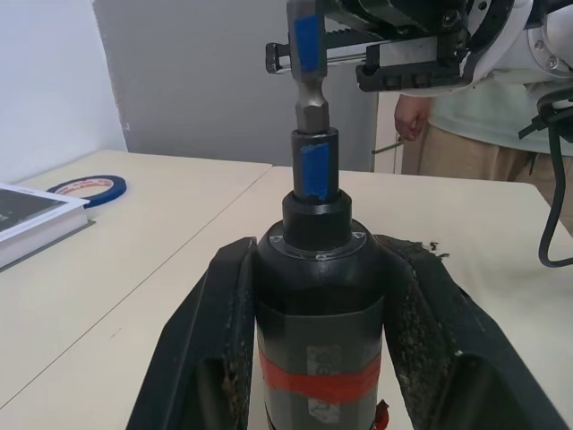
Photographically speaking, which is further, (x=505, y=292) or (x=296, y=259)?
(x=505, y=292)

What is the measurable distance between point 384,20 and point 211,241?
32.3cm

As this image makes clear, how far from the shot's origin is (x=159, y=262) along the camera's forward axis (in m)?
0.36

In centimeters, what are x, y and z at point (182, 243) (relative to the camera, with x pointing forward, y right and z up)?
(39.6, -11.9, -2.9)

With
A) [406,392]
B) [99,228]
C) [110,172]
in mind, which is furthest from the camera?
[110,172]

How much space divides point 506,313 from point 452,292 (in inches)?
10.34

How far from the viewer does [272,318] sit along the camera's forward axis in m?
0.08

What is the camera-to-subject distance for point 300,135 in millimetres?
76

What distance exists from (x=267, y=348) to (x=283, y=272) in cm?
2.4

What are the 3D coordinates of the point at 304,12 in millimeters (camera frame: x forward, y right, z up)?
(72, 3, 42)

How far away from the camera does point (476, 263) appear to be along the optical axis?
1.119ft

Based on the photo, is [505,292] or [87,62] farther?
[87,62]

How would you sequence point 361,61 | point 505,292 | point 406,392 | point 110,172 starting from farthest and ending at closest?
point 110,172 → point 505,292 → point 361,61 → point 406,392

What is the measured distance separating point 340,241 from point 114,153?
77.4cm

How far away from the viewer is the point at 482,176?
0.81 metres

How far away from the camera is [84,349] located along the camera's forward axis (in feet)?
0.85

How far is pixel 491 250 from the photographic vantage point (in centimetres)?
36.1

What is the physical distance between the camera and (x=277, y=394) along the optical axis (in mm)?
93

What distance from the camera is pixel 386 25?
0.376 ft

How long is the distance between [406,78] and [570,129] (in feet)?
0.54

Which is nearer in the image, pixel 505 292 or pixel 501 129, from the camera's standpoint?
pixel 505 292

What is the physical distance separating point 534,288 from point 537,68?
0.20m

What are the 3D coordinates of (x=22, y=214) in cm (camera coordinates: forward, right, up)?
(42.4, -32.6, 0.4)
